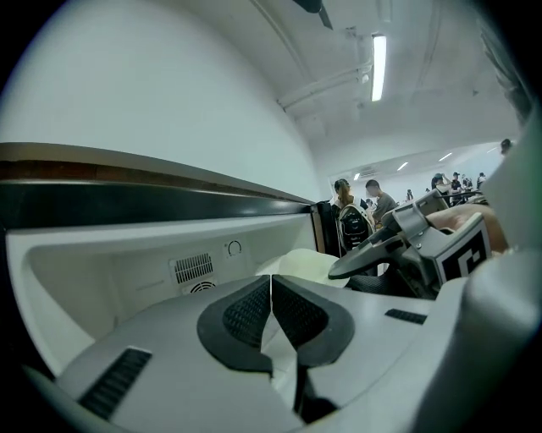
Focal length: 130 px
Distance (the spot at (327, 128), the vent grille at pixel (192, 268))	3.5 metres
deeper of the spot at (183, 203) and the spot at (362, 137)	the spot at (362, 137)
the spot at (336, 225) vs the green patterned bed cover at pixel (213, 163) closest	not in frame
